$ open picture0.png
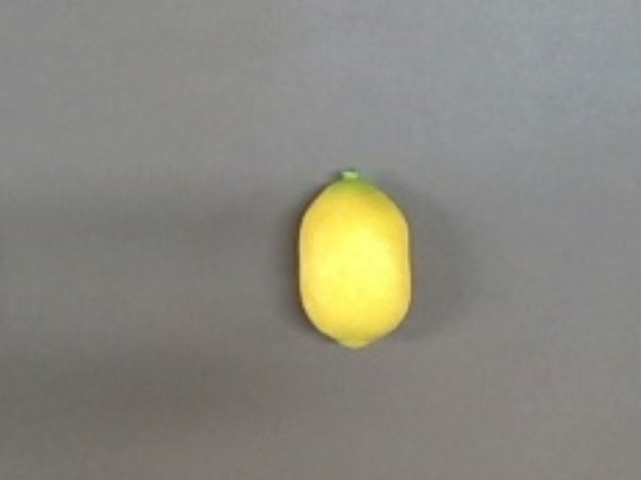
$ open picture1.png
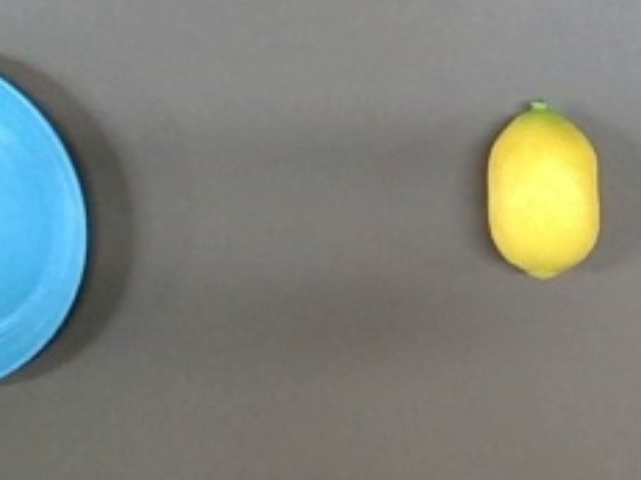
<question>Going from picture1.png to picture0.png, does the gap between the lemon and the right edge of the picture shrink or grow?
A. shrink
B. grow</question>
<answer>B.</answer>
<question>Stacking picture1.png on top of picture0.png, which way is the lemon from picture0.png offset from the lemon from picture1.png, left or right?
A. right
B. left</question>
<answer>B.</answer>
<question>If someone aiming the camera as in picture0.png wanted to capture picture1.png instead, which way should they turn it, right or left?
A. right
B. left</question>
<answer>B.</answer>
